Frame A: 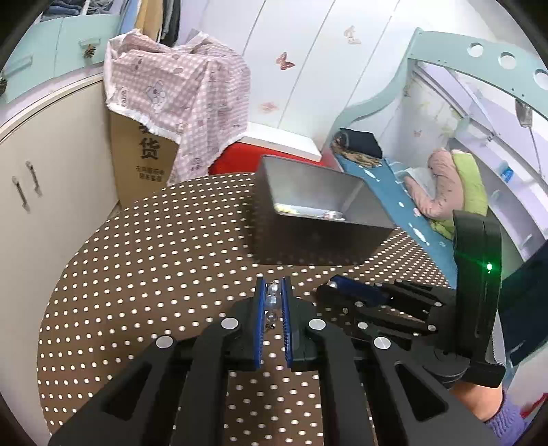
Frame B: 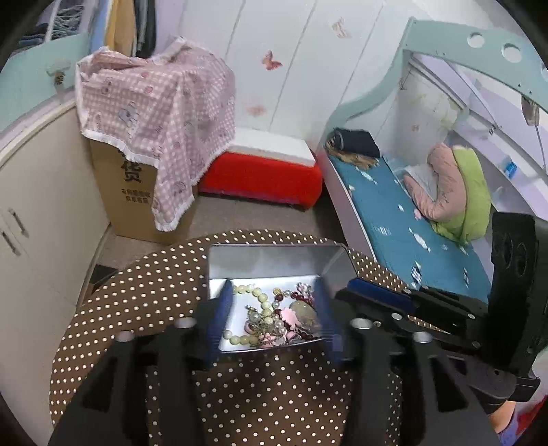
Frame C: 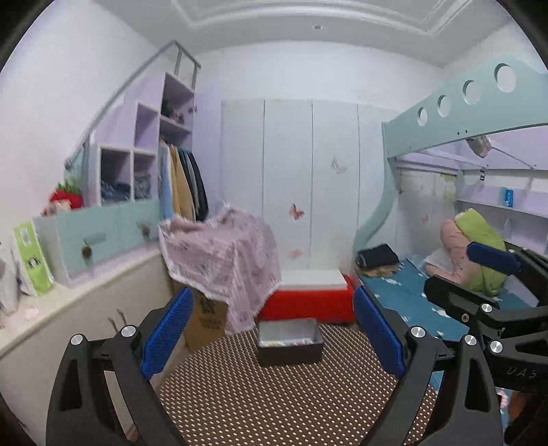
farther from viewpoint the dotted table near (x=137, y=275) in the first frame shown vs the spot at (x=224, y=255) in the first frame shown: The spot at (x=224, y=255) in the first frame shown.
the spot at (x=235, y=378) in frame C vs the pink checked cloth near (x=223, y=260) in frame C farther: The pink checked cloth near (x=223, y=260) in frame C.
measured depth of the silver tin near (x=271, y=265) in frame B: 22.2 cm.
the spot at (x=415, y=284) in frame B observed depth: 71.1 cm.
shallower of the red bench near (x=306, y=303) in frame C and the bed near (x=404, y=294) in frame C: The bed.
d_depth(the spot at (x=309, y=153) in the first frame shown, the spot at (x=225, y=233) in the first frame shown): 103.9 cm.
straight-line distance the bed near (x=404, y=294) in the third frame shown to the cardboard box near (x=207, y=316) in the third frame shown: 126.6 cm.
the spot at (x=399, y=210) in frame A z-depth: 107.5 cm.
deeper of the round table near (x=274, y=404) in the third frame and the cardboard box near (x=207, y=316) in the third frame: The cardboard box.
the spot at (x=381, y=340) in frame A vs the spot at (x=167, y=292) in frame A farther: The spot at (x=167, y=292) in frame A.
